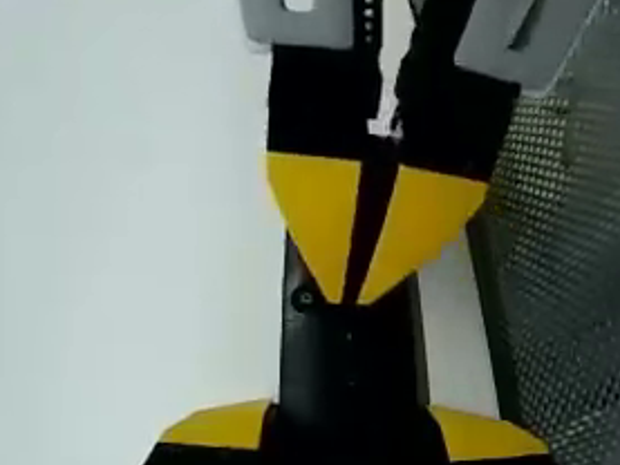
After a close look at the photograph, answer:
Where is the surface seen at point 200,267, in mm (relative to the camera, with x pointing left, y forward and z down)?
(38, 161, 12)

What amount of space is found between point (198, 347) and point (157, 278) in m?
0.030

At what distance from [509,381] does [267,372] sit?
7.8 centimetres

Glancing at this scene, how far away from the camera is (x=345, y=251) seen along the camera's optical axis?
110 mm

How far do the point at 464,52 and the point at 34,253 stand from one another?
0.172 metres

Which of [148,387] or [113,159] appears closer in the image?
[148,387]

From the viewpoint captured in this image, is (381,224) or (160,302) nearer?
(381,224)

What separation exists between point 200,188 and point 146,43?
0.117 metres

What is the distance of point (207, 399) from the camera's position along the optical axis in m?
0.136

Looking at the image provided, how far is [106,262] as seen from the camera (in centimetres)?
16.5

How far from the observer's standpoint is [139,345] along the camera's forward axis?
0.147 metres

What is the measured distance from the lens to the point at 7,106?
223mm

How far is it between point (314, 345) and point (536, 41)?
9.0cm

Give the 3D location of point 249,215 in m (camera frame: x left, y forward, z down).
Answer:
(0.022, 0.172, -0.006)

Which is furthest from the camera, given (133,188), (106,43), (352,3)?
(106,43)

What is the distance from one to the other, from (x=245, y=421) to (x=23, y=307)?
0.112 metres

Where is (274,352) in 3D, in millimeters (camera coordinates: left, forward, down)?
(11, 143, 37)

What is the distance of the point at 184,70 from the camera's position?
0.222 metres

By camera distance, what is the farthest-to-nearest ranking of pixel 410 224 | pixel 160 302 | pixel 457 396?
pixel 160 302, pixel 457 396, pixel 410 224

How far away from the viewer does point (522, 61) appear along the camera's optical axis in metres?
0.082

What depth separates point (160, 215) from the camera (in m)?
0.175

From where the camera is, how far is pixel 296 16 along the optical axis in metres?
0.082
